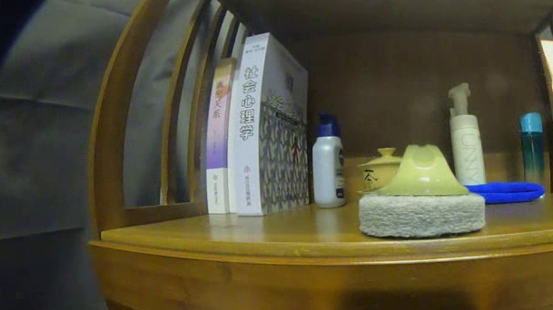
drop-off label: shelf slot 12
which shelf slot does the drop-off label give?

The label gives shelf slot 12.

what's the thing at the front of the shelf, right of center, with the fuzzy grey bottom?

a scrub brush with a yellow-green handle

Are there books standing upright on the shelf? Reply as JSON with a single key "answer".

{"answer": "yes"}

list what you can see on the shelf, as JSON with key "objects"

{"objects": ["thick book", "thinner book", "white bottle with dark blue cap", "small lidded yellowish pot", "brush with yellow-green handle", "white pump bottle", "blue looped item", "bottle with teal cap"]}

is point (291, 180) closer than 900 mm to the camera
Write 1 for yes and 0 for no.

1

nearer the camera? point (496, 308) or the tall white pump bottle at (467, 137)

Pretty sure it's point (496, 308).

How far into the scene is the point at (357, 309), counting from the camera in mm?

127 mm.

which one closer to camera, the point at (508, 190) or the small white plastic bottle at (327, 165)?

The point at (508, 190), it seems.

